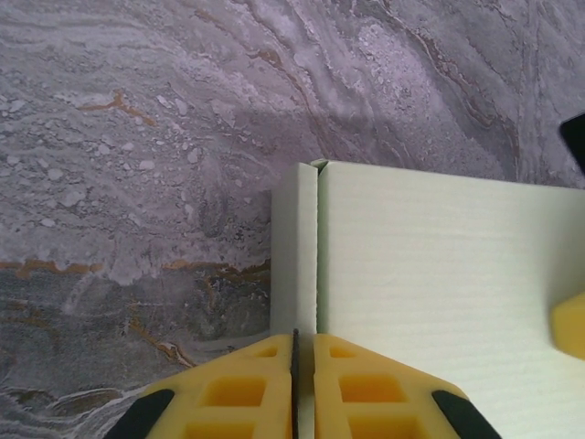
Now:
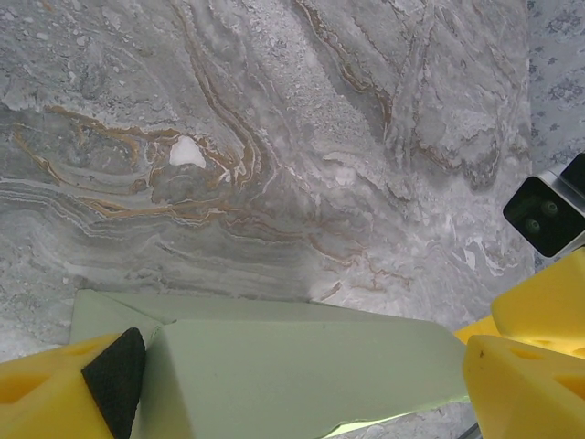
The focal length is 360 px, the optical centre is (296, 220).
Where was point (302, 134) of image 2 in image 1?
hidden
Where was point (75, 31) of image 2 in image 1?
[184, 145]
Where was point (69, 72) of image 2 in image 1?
[185, 206]
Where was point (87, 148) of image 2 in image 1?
[220, 308]
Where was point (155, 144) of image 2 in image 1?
hidden
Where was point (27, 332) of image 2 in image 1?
out of view
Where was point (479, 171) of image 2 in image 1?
out of view
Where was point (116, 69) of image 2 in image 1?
[238, 182]
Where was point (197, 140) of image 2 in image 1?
hidden
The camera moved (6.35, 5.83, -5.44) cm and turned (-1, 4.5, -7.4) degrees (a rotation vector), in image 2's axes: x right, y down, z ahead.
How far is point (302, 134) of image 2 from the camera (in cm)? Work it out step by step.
Match in image 1: hidden, so can't triangulate
Depth ~ 26.2 cm
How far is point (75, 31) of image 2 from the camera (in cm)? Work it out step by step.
Match in image 1: (184, 145)
Lens distortion: small
Corrected for the turn = (184, 145) rotated by (1, -4.5, 7.4) degrees = (163, 120)
Parallax in y = 120 - 31 = 89 px
Pixels from centre = 120 - 220 = -100 px
Depth = (focal length * move down - pixels from centre * move ahead) / parallax = (360 * 5.83 - (-100) * (-5.44)) / 89 = (2098.8 - 544) / 89 = 1554.8 / 89 = 17.5 cm
